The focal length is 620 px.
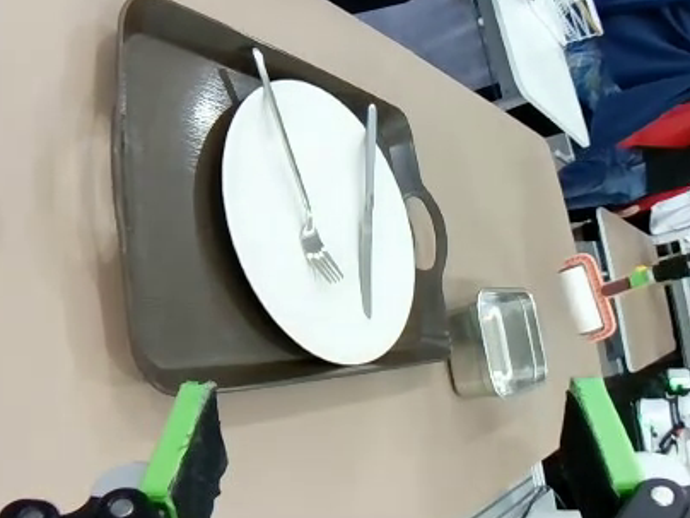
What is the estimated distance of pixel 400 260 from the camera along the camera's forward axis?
2.037ft

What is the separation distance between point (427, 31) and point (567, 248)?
2.088m

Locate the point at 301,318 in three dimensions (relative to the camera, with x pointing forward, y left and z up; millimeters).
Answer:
(489, 35, -47)

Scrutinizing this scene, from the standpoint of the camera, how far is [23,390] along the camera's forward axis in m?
0.309

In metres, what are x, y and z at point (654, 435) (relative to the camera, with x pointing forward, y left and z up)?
(2.025, -1.126, -0.663)

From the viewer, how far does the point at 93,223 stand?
14.69 inches

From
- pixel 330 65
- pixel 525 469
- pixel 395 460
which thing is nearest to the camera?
pixel 395 460

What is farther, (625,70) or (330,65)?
(625,70)

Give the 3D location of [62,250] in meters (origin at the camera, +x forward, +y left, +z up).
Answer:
(0.351, 0.172, 0.003)

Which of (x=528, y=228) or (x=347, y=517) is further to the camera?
(x=528, y=228)

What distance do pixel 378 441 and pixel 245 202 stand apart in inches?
9.86

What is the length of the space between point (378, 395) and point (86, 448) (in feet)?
0.989

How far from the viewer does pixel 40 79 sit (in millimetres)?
358

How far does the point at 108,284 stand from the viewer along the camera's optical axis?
0.373 meters

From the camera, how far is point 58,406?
12.81 inches

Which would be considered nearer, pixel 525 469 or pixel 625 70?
pixel 525 469

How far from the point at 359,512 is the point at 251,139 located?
1.067 feet

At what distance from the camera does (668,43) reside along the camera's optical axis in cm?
167.9

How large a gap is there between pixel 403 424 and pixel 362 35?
0.452 m

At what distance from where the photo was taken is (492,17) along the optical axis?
1317mm

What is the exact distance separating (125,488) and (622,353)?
7.074 feet

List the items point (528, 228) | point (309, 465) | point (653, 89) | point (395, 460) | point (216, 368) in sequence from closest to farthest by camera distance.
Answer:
point (216, 368) < point (309, 465) < point (395, 460) < point (528, 228) < point (653, 89)

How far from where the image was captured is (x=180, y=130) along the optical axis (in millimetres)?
448
